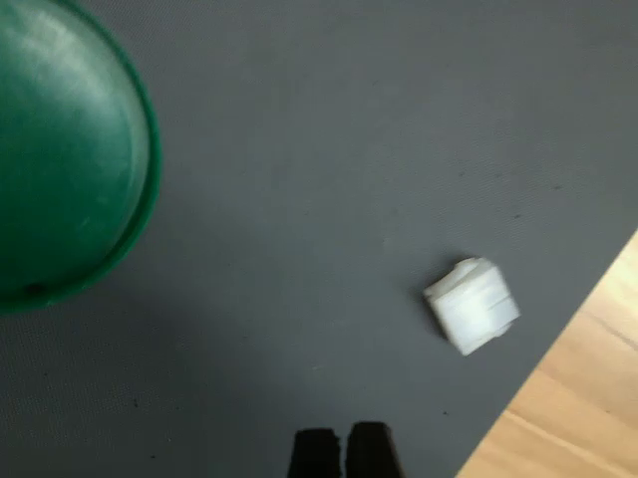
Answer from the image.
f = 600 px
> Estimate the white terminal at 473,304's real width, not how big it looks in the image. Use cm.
2.7 cm
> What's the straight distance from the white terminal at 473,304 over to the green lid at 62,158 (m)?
0.136 m
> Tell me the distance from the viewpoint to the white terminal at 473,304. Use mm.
207 mm
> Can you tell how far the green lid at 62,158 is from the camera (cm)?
16.7 cm
